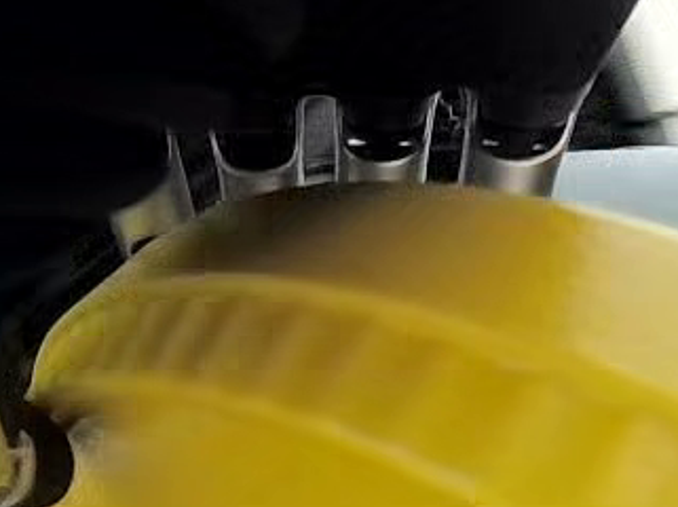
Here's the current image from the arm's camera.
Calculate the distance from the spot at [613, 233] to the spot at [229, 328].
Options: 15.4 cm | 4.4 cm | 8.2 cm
4.4 cm
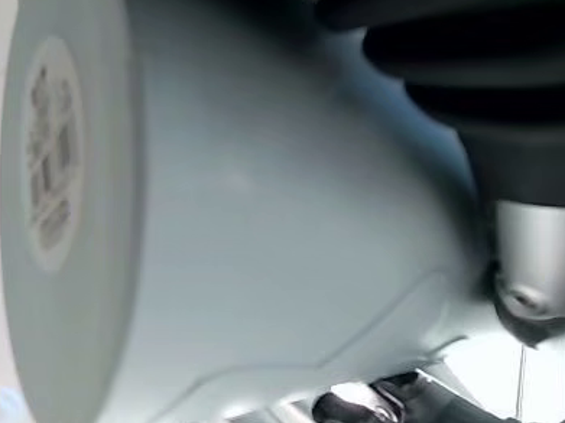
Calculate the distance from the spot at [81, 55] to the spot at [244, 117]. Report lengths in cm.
2.3 cm
